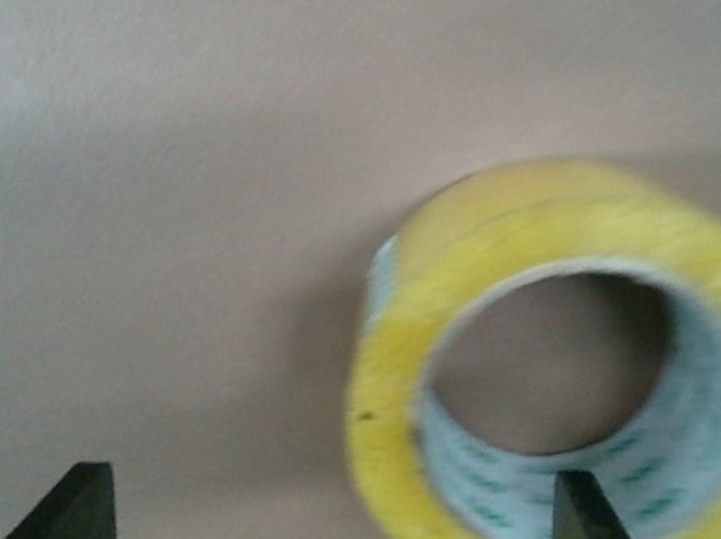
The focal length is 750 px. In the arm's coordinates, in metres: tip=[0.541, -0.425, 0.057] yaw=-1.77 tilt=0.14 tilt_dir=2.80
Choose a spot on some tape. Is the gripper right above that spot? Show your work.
Tape: pixel (698, 474)
Going straight down, the gripper lands at: (351, 386)
Error right in the picture ≈ 0.092 m
Error up in the picture ≈ -0.009 m
Picture right, in the arm's axes = (cos(yaw), sin(yaw)) = (cos(-1.77), sin(-1.77)) = (-0.198, -0.980)
Picture up, in the arm's axes = (-sin(yaw), cos(yaw)) = (0.980, -0.198)
Move = error right * picture right + error up * picture up = 0.092 * (-0.198, -0.980) + (-0.009) * (0.980, -0.198) = (-0.027, -0.088) m
New position = tip + move = (0.541, -0.425) + (-0.027, -0.088) = (0.514, -0.513) m
Length of the move = sqrt((-0.027)^2 + (-0.088)^2) = 0.092 m
Lined up (within 0.02 m)? 0.092 >= 0.02, so no
